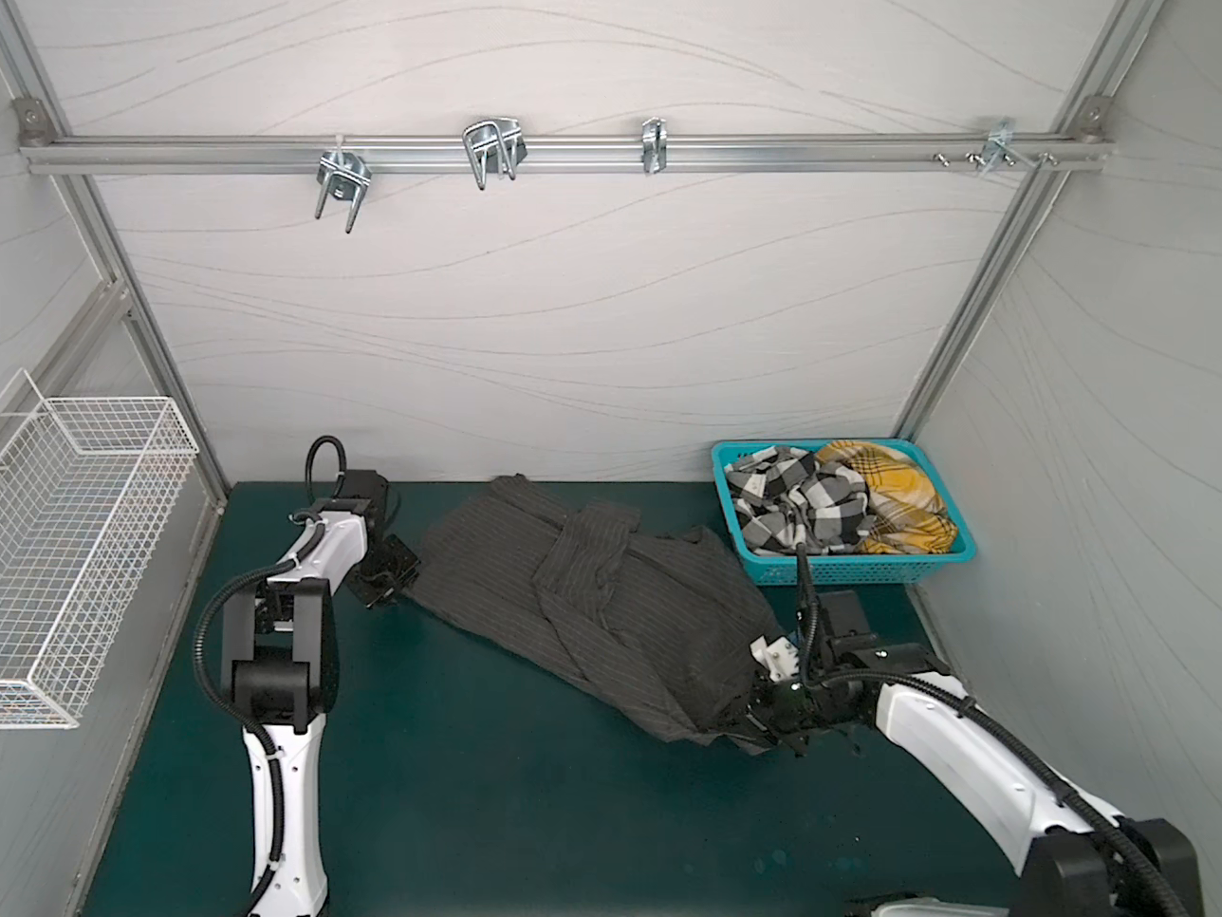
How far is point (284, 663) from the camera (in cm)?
62.7
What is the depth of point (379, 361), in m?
1.093
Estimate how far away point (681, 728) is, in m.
0.856
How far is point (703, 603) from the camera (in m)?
1.074
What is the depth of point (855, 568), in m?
1.054
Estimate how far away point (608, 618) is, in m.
1.053
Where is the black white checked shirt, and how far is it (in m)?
(788, 500), 1.117 m
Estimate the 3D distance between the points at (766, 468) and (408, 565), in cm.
60.2
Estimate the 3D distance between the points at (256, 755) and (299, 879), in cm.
12.8
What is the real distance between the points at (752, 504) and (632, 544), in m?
0.217
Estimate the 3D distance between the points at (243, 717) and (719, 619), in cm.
69.9
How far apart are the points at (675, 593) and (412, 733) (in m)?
0.451
